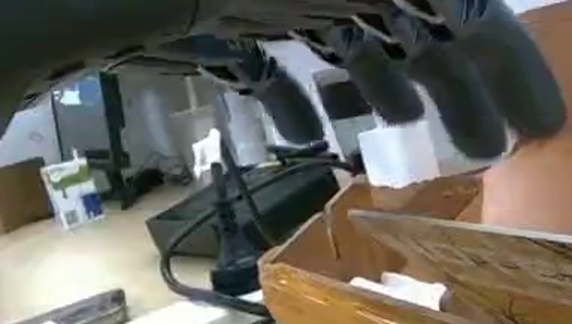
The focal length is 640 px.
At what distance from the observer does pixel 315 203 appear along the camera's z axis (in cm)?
59.1

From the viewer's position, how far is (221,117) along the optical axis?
46.29 inches

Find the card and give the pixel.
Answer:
[553, 290]

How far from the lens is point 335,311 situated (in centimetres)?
18.9

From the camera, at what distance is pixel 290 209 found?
0.573 metres

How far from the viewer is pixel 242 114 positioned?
1130 mm
